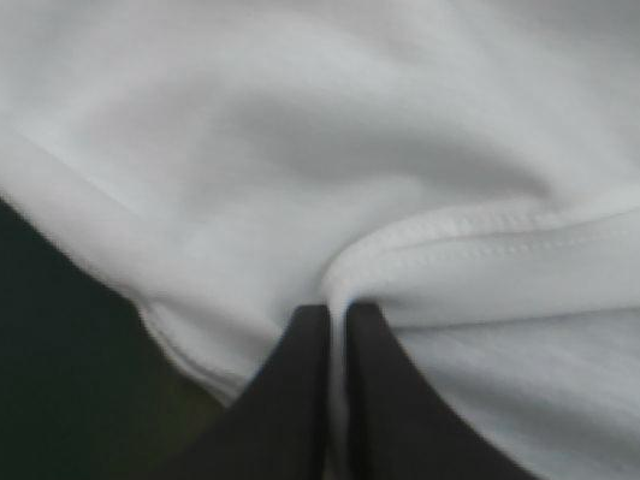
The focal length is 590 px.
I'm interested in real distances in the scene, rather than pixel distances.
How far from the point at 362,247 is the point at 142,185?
0.164 feet

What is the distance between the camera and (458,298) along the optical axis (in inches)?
4.55

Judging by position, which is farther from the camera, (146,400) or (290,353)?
(146,400)

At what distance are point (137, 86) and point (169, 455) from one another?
0.08 meters

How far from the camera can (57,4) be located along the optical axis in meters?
0.13

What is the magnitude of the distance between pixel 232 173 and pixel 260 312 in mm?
30

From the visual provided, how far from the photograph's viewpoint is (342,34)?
12.0cm

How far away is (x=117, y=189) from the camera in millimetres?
130

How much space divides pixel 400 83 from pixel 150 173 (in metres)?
0.06

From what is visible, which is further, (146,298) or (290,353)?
(146,298)

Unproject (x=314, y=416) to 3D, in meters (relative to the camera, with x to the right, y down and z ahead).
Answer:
(-0.001, 0.024, 0.085)

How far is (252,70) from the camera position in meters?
0.12

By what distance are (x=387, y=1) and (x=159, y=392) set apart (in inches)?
3.71

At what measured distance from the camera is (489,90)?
11.6cm

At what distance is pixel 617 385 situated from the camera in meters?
0.11

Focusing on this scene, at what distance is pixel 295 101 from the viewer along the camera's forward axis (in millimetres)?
118

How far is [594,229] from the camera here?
113mm

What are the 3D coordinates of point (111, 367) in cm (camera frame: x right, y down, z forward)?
(-4.4, 2.7, 13.2)

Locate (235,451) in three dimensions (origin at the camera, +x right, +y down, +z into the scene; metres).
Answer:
(-0.010, 0.024, 0.072)

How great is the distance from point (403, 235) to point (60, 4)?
9.1 cm
